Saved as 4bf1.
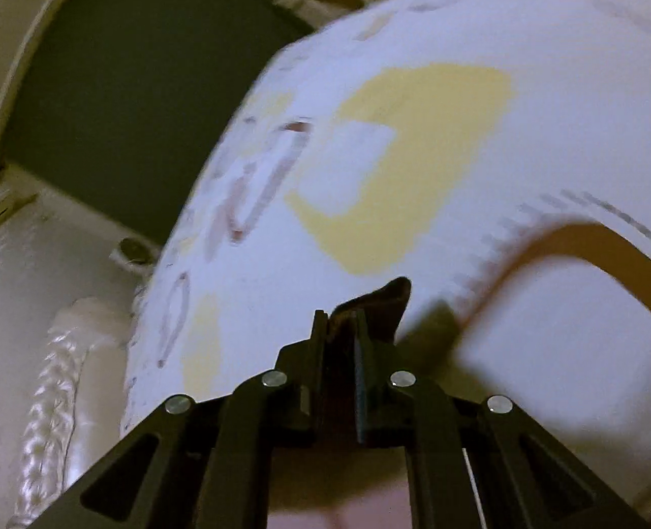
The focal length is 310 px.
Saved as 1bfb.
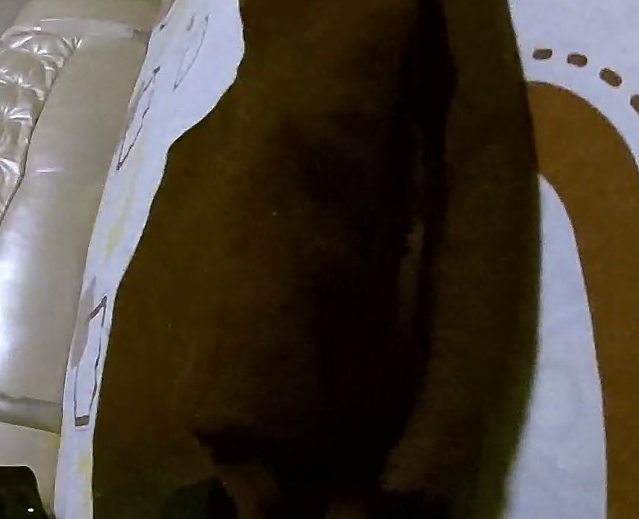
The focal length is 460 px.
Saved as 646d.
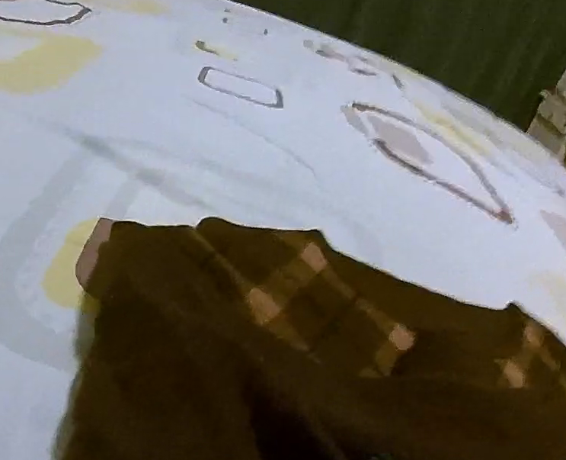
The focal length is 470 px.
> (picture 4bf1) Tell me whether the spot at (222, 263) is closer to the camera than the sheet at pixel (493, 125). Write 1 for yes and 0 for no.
0
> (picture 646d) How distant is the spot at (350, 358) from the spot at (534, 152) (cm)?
Approximately 135.2 centimeters.
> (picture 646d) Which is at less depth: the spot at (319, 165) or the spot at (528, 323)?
The spot at (528, 323).
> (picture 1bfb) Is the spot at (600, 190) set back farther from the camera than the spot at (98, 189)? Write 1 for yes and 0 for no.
0
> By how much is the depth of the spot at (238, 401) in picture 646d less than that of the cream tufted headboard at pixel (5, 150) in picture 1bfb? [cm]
92.5 centimeters.
